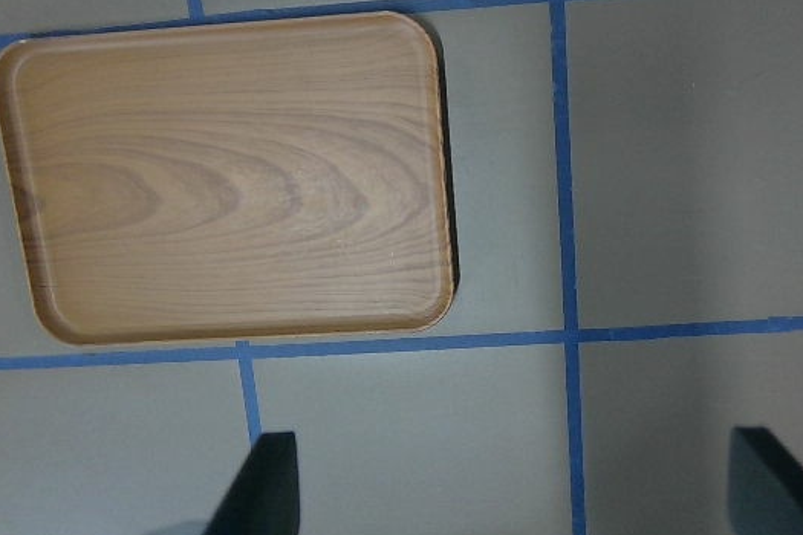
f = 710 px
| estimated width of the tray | 22.4 centimeters |
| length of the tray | 31.6 centimeters |
